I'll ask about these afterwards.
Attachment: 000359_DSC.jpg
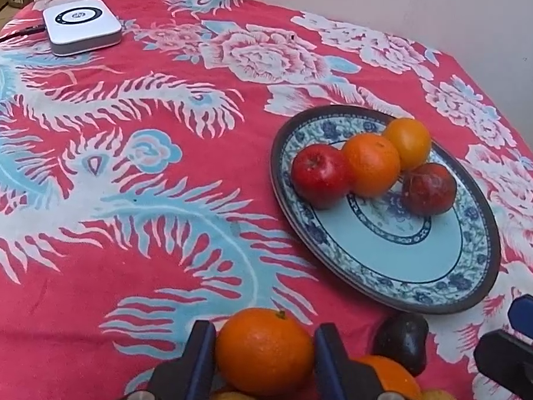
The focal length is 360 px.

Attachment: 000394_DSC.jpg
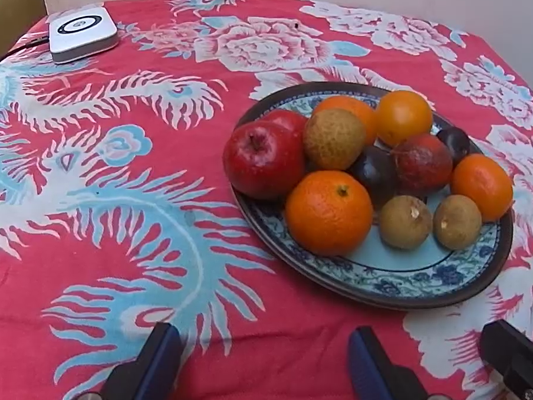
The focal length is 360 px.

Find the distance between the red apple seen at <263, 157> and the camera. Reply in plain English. In this image, the depth of the red apple seen at <263, 157> is roughly 12.9 centimetres.
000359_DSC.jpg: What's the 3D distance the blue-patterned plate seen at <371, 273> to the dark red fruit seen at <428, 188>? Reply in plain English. The actual distance between the blue-patterned plate seen at <371, 273> and the dark red fruit seen at <428, 188> is close to 6.1 centimetres.
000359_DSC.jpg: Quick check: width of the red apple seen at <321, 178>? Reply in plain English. The breadth of the red apple seen at <321, 178> is about 3.0 centimetres.
